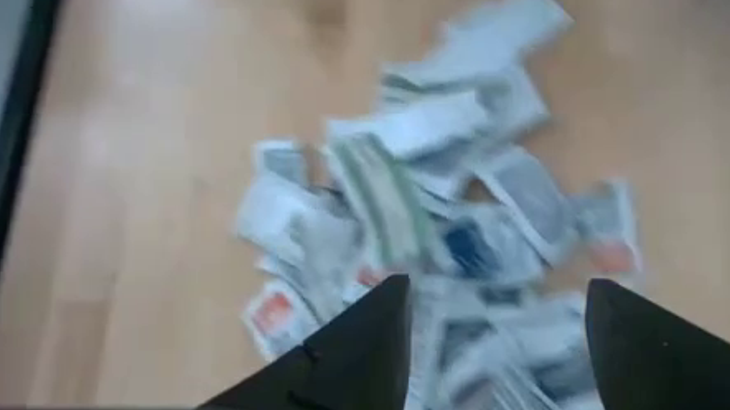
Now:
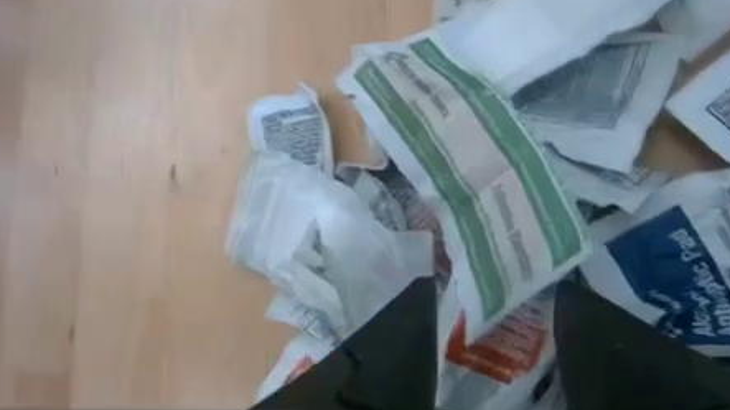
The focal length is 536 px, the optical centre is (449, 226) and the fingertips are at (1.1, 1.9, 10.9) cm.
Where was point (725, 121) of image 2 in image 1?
[501, 182]
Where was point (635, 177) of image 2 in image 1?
[453, 200]
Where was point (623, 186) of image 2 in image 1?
[447, 205]
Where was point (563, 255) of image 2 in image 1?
[414, 234]
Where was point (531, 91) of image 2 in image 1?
[415, 160]
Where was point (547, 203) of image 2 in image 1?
[415, 215]
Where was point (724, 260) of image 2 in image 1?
[489, 244]
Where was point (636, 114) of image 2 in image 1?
[459, 173]
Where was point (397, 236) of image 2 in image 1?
[340, 223]
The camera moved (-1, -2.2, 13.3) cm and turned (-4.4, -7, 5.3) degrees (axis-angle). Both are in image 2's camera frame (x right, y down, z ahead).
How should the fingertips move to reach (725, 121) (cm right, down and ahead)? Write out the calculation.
Same point in image 1: (501, 182)
Lens distortion: small
Corrected for the turn = (501, 182) rotated by (4.4, 7, -5.3) degrees = (563, 131)
Parallax in x = 563 - 725 = -162 px
Pixels from centre = 563 - 449 = 114 px
Depth = (focal length * move right - pixels from centre * move ahead) / parallax = (536 * (-1) - 114 * 13.3) / (-162) = (-536 - 1516.2) / (-162) = -2052.2 / (-162) = 12.7 cm
Right of the camera = (x - centre x) * depth / focal length = (725 - 449) * 12.7 / 536 = 6.5 cm
Down from the camera = (y - centre y) * depth / focal length = (121 - 226) * 12.7 / 536 = -2.5 cm
Offset = (right, down, depth) - fingertips = (6.5, -2.5, 12.7) - (1.1, 1.9, 10.9) = (5.4, -4.4, 1.8) cm
Between the fingers? no
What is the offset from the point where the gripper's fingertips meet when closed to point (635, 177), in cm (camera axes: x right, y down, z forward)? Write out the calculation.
Same point in image 1: (453, 200)
Lens distortion: small
Corrected for the turn = (453, 200) rotated by (4.4, 7, -5.3) degrees = (515, 155)
Parallax in x = 515 - 635 = -120 px
Pixels from centre = 515 - 449 = 66 px
Depth = (focal length * move right - pixels from centre * move ahead) / parallax = (536 * (-1) - 66 * 13.3) / (-120) = (-536 - 877.8) / (-120) = -1413.8 / (-120) = 11.8 cm
Right of the camera = (x - centre x) * depth / focal length = (635 - 449) * 11.8 / 536 = 4.1 cm
Down from the camera = (y - centre y) * depth / focal length = (177 - 226) * 11.8 / 536 = -1.1 cm
Offset = (right, down, depth) - fingertips = (4.1, -1.1, 11.8) - (1.1, 1.9, 10.9) = (3.0, -3.0, 0.9) cm
Between the fingers? no
